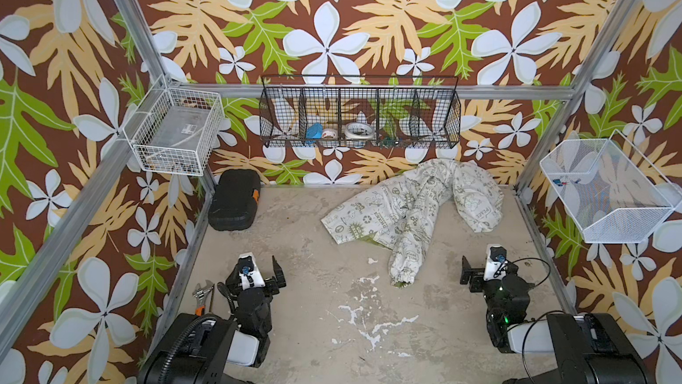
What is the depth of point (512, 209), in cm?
117.5
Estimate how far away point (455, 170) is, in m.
1.12
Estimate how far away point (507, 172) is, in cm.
123.0
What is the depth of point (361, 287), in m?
0.97
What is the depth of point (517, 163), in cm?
119.7
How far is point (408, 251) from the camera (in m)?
0.95
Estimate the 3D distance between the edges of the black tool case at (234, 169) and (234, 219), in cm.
23.7
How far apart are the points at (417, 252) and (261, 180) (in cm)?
66.4
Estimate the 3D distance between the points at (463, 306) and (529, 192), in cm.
58.9
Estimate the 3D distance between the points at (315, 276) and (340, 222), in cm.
21.0
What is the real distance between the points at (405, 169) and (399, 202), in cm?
16.0
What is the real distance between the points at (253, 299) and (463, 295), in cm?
60.6
